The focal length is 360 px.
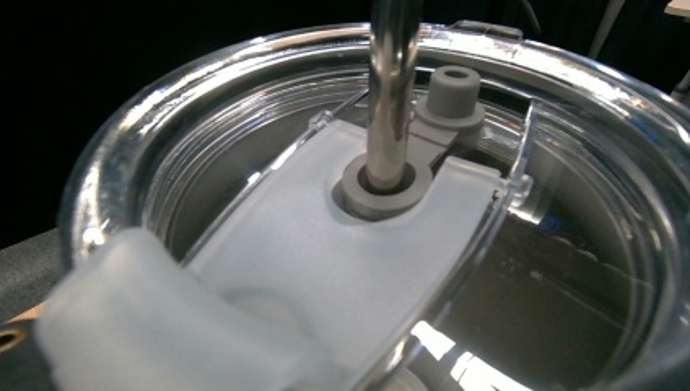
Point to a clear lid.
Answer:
[326,269]

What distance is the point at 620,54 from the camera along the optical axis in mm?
1575

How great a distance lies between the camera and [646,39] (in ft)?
4.93

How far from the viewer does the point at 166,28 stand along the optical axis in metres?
1.13

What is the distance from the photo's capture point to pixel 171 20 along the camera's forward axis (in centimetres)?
112.5

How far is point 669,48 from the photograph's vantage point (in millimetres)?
1486

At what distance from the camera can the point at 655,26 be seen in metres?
1.47

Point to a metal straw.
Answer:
(393, 90)

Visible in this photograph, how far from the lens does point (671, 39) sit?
1469mm

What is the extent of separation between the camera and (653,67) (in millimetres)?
1550

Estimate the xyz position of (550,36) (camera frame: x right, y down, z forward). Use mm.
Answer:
(1042, -800, 1772)
